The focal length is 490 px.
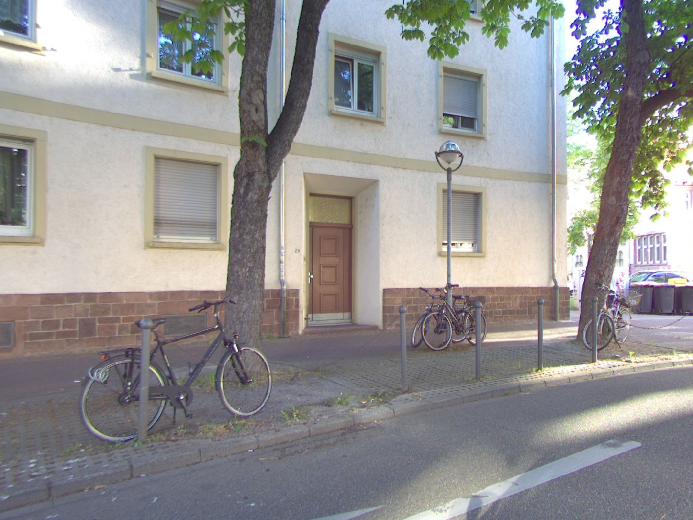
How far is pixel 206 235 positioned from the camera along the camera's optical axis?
9.71 m

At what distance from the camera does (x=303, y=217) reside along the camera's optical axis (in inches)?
419

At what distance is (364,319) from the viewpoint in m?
11.7

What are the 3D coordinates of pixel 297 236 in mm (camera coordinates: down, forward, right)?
(-500, 10541, -1036)

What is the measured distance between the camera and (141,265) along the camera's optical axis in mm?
8958

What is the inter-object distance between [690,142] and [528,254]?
4.74m

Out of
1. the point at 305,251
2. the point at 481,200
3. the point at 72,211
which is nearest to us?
the point at 72,211

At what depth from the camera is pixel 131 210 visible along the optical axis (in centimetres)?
891

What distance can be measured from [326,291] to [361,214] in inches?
78.0

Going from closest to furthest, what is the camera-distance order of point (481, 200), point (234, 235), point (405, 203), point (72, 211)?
point (234, 235)
point (72, 211)
point (405, 203)
point (481, 200)

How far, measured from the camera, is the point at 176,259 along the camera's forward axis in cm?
930

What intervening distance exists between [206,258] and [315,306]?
9.76 feet

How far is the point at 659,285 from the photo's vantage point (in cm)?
1678

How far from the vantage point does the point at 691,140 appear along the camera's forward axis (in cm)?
1174

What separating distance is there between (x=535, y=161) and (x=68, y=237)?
11185 mm

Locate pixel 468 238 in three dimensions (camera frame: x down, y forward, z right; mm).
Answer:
(-526, 12612, 3230)

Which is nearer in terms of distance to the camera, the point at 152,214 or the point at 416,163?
the point at 152,214

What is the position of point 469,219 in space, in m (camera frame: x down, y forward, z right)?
(-1.02, 12.60, 3.24)

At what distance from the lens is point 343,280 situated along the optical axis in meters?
11.8

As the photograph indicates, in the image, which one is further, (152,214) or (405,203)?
(405,203)

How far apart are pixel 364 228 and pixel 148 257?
192 inches

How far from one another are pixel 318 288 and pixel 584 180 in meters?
25.8

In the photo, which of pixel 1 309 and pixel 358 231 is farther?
pixel 358 231
